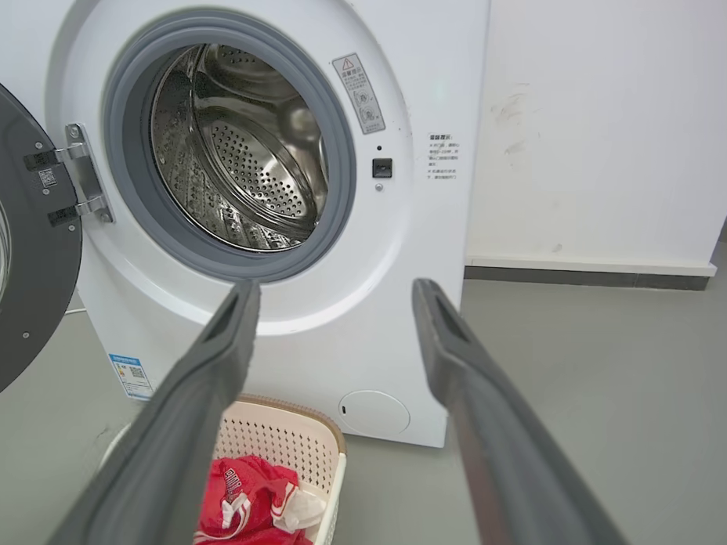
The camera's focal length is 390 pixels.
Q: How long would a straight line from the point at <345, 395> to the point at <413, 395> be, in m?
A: 0.106 meters.
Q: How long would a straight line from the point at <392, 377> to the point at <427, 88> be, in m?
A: 0.392 meters.
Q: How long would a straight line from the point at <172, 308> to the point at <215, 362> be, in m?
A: 0.578 meters.
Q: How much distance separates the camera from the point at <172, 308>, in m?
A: 0.590 meters.
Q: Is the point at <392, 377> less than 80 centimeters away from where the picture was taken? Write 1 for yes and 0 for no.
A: 1
